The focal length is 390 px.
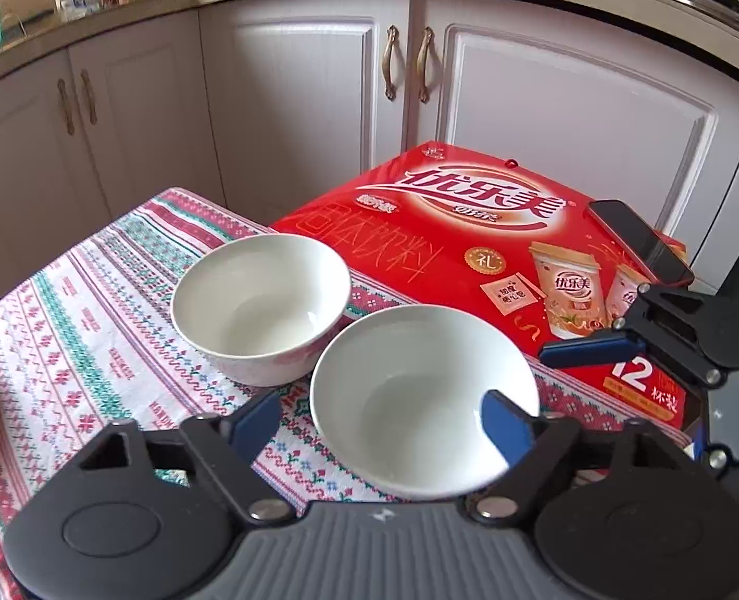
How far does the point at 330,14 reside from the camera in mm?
586

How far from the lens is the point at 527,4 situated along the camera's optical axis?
41.7 cm

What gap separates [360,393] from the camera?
0.664 feet

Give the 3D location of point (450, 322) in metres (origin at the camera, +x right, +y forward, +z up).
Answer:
(0.045, 0.213, -0.013)

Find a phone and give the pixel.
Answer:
(643, 245)

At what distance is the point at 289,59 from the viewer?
0.71 m

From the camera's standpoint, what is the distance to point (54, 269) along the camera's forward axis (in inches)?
12.52

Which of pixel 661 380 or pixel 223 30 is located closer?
pixel 661 380

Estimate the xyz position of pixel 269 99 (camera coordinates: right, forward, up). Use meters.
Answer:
(-0.240, 0.811, 0.475)

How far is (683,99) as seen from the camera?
366 millimetres

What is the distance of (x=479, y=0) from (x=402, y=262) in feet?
1.54

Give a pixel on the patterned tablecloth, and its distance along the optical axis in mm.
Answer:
(91, 318), 272 mm

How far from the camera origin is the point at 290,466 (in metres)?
0.20

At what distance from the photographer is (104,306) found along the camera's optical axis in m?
0.28

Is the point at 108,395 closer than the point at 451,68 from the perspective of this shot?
Yes

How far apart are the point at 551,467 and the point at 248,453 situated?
0.09 metres

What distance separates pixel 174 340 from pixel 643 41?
0.67 m

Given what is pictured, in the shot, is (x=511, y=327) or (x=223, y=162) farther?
(x=223, y=162)

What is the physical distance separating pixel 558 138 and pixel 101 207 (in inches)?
40.14
